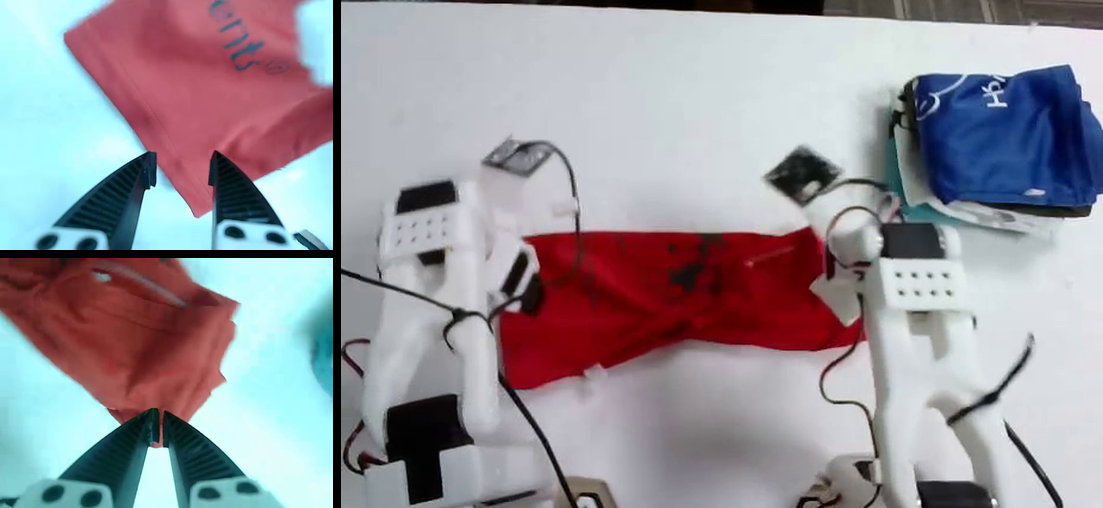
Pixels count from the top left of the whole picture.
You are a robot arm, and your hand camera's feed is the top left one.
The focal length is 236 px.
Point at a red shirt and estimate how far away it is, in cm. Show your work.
Pixel: (208, 78)
Edge pixels: (129, 125), (295, 28)
Span in the image = √((295 − 129)² + (125 − 28)²) = 192 px
Real span ≈ 12.1 cm
Distance from the camera = focal length × real span / span in the image = 236 × 12.1 / 192 = 14.9 cm
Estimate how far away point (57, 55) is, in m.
0.14
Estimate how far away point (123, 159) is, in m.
0.18
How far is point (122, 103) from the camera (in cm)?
15.9
